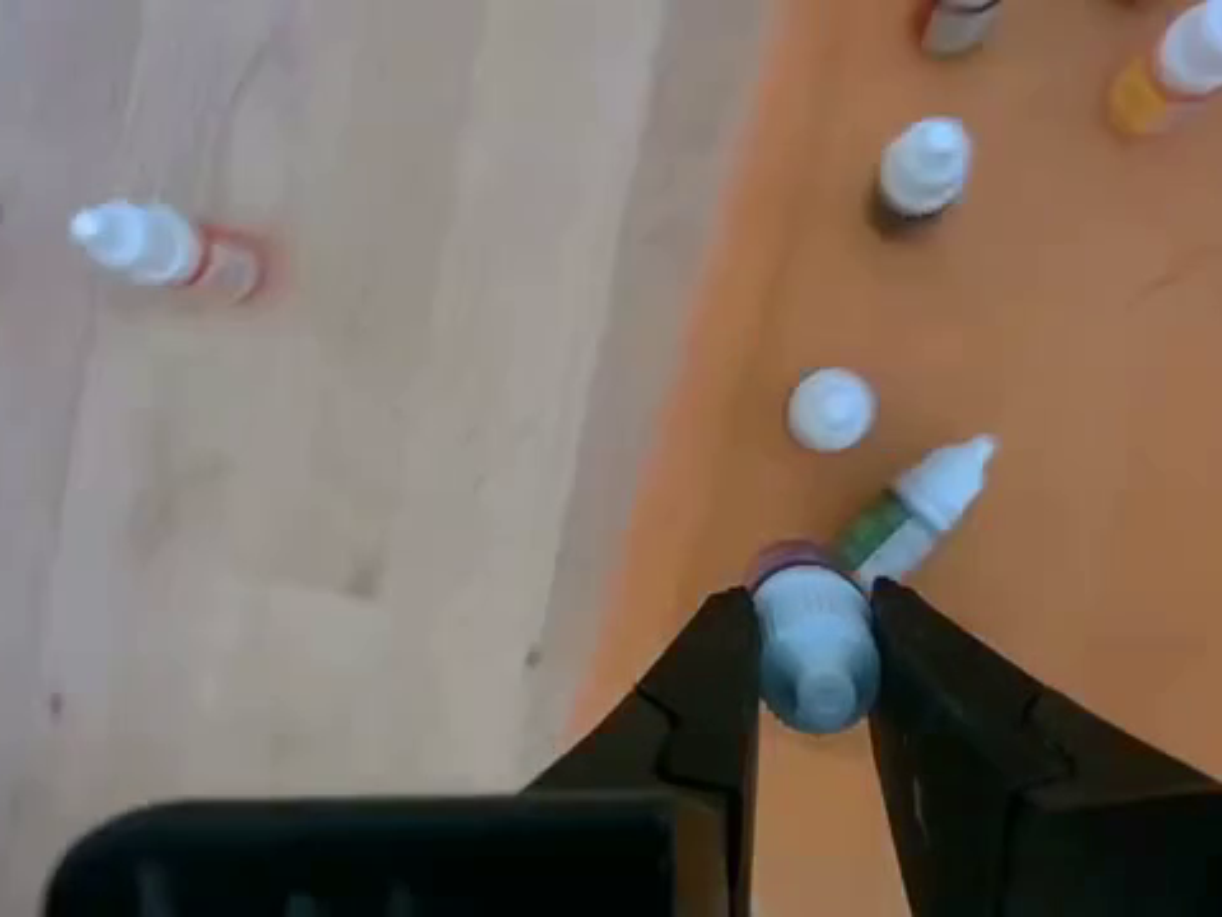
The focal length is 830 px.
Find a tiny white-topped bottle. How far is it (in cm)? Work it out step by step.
Position in the image: (138, 240)
Opposite edges: (159, 285), (173, 213)
Span in the image = √((173 − 159)² + (285 − 213)²) = 73 px
Real span ≈ 1.7 cm
Distance from the camera = focal length × real span / span in the image = 830 × 1.7 / 73 = 19.3 cm
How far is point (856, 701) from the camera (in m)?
0.090
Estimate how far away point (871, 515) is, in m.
0.201
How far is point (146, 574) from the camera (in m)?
0.228
